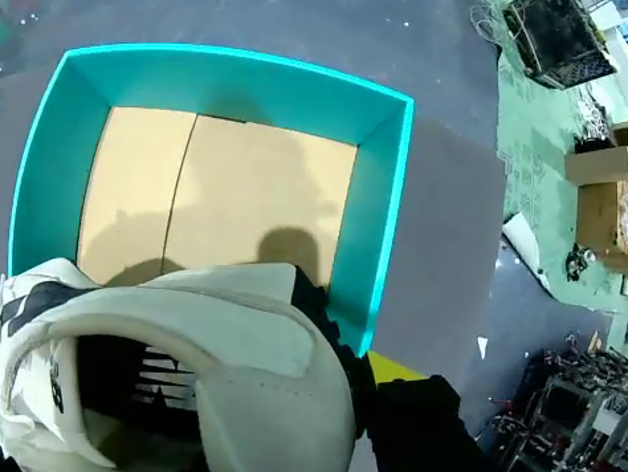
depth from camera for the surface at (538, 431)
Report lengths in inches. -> 38.9 in
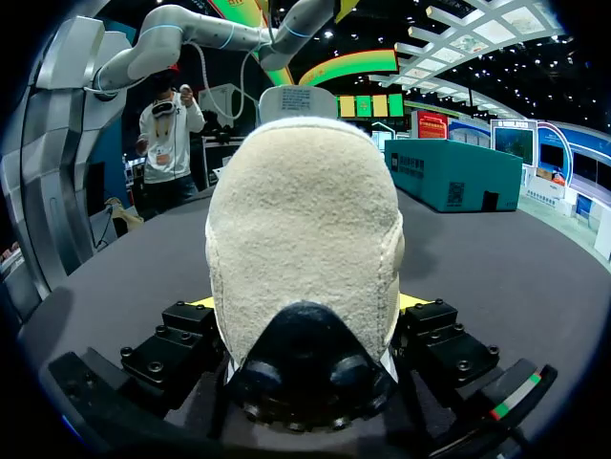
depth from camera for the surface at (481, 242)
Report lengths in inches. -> 8.3 in
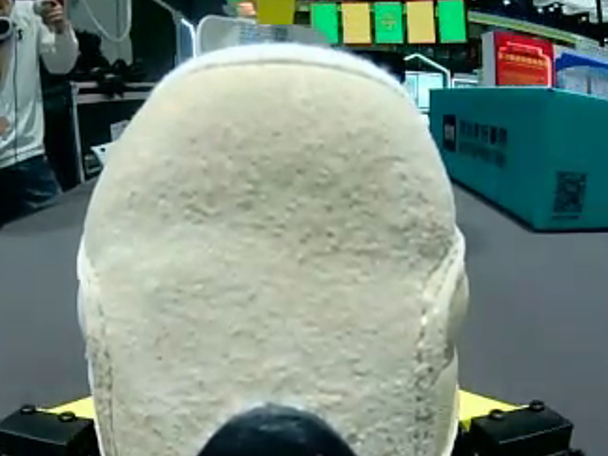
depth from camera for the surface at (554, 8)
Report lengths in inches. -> 210.8 in
